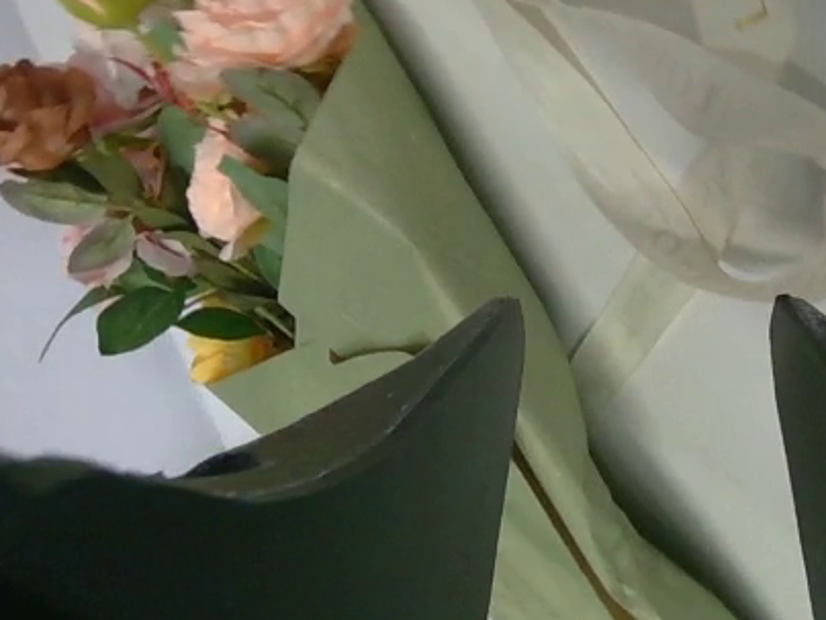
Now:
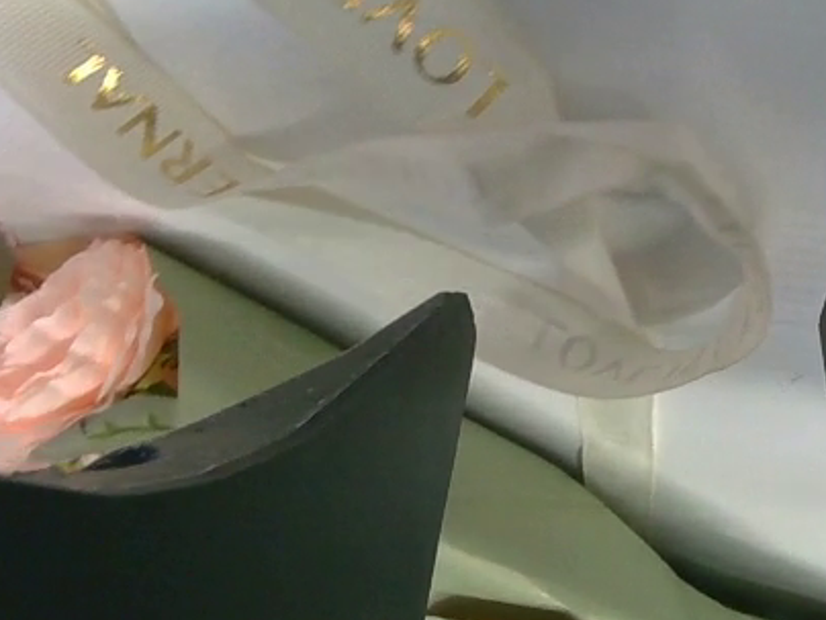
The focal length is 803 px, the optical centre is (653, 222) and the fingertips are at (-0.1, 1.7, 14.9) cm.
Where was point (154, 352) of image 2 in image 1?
[326, 52]
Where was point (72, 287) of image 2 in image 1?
out of view
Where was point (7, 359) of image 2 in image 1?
[232, 3]
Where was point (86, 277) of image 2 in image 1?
out of view
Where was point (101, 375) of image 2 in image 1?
[286, 47]
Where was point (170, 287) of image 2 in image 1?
[355, 14]
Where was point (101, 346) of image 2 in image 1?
[297, 27]
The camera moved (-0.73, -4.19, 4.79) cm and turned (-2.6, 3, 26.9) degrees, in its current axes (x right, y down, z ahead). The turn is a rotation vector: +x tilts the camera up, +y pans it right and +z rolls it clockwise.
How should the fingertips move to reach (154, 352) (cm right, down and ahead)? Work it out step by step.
Match in image 1: (326, 52)
Lens distortion: small
Without the rotation = (326, 52) rotated by (2.6, -3, -26.9) degrees = (223, 192)
Shift in y = 192 - 352 = -160 px
Pixels from centre = 192 - 222 = -30 px
Depth = (focal length * move down - pixels from centre * move ahead) / shift = (803 * (-4.19) - (-30) * 4.79) / (-160) = (-3364.57 - (-143.7)) / (-160) = -3220.87 / (-160) = 20.1 cm
Right of the camera ≈ -12.7 cm
Down from the camera ≈ 3.3 cm
From the fingertips = (right, down, depth) - fingertips = (-12.7, 3.3, 20.1) - (-0.1, 1.7, 14.9) = (-12.6, 1.6, 5.2) cm
Between the fingers? no
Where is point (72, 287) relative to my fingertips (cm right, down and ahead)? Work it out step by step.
Match in image 1: out of view, so can't triangulate
Estimated depth ≈ 19.8 cm
Right of the camera ≈ -14.6 cm
Down from the camera ≈ 1.6 cm
From the fingertips = (right, down, depth) - fingertips = (-14.6, 1.6, 19.8) - (-0.1, 1.7, 14.9) = (-14.5, -0.1, 4.9) cm
Between the fingers? no
